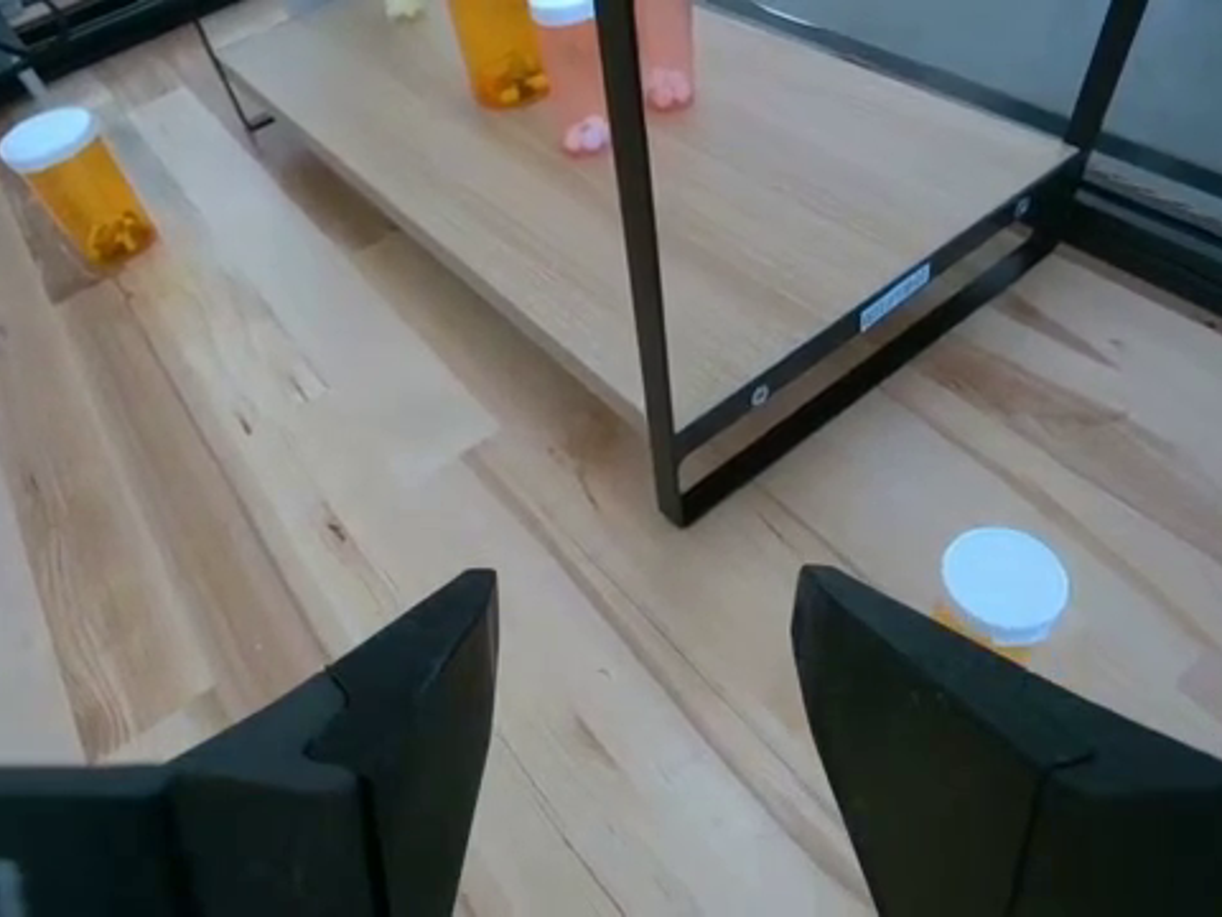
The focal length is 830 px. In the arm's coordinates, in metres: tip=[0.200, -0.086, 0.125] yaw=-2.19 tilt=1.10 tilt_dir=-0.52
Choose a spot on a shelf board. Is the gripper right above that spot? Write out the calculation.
Shelf board: pixel (831, 169)
Going straight down, the gripper lands at: (712, 888)
Gap right in the picture ≈ 0.072 m
Gap up in the picture ≈ 0.235 m
Picture right, in the arm's axes = (cos(yaw), sin(yaw)) = (cos(-2.19), sin(-2.19)) = (-0.580, -0.814)
Picture up, in the arm's axes = (-sin(yaw), cos(yaw)) = (0.814, -0.580)
Move = gap right × picture right + gap up × picture up = 0.072 × (-0.580, -0.814) + 0.235 × (0.814, -0.580) = (0.150, -0.195) m
New position = tip + move = (0.200, -0.086) + (0.150, -0.195) = (0.350, -0.281) m
Distance to move = √(0.150² + (-0.195)²) = 0.246 m
Lined up (within 0.02 m)? 0.246 ≥ 0.02, so no
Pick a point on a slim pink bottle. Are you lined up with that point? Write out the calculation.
Slim pink bottle: pixel (581, 128)
Going straight down, the gripper lands at: (712, 888)
Gap right in the picture ≈ -0.022 m
Gap up in the picture ≈ 0.273 m
Picture right, in the arm's axes = (cos(yaw), sin(yaw)) = (cos(-2.19), sin(-2.19)) = (-0.580, -0.814)
Picture up, in the arm's axes = (-sin(yaw), cos(yaw)) = (0.814, -0.580)
Move = gap right × picture right + gap up × picture up = -0.022 × (-0.580, -0.814) + 0.273 × (0.814, -0.580) = (0.235, -0.140) m
New position = tip + move = (0.200, -0.086) + (0.235, -0.140) = (0.435, -0.226) m
Distance to move = √(0.235² + (-0.140)²) = 0.274 m
Lined up (within 0.02 m)? 0.274 ≥ 0.02, so no
